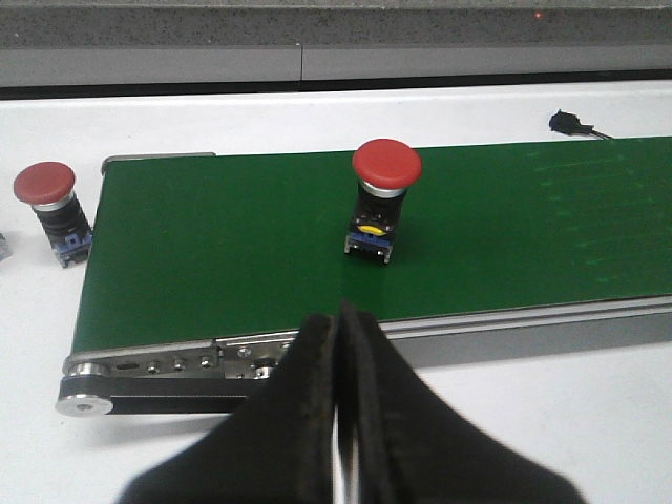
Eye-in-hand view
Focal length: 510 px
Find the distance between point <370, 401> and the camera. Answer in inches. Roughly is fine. About 3 in.
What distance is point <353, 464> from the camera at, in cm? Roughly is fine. Approximately 10 cm.
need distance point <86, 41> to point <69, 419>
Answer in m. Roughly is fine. The distance is about 0.33 m.
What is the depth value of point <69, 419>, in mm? It's roughly 325 mm from the lens.
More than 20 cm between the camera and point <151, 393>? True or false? True.
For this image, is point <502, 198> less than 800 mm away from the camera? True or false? True.
